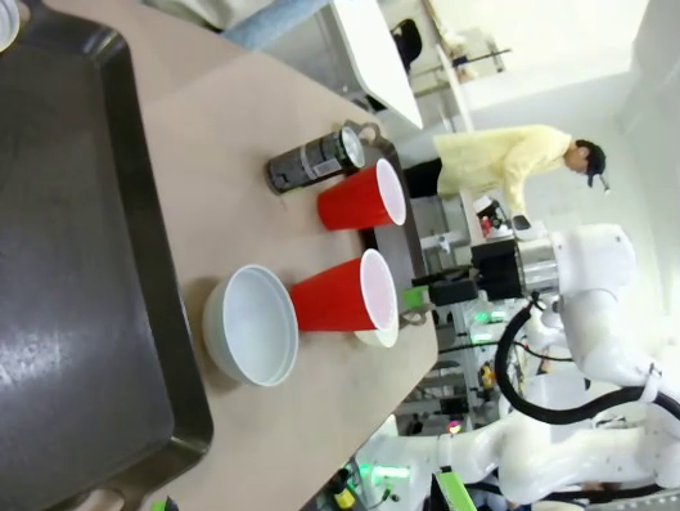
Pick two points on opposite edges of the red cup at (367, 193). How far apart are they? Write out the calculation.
Actual span ≈ 11.7 cm
Opposite edges: (318, 199), (402, 190)
Span in pixels = √((402 - 318)² + (199 - 190)²) = 84 px
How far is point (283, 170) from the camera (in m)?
0.526
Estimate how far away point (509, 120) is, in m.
3.504
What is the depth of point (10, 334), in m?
0.272
